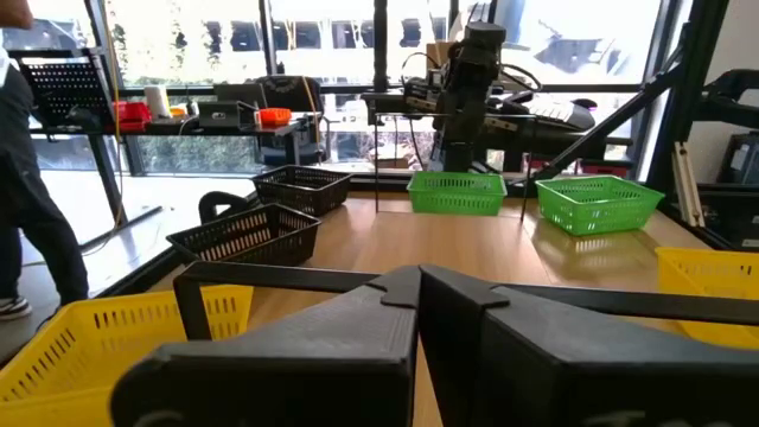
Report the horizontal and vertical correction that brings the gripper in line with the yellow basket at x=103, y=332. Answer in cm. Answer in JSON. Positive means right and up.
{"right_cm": -25.9, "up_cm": -15.7}

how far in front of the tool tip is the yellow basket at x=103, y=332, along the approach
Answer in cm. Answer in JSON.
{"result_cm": 18.5}

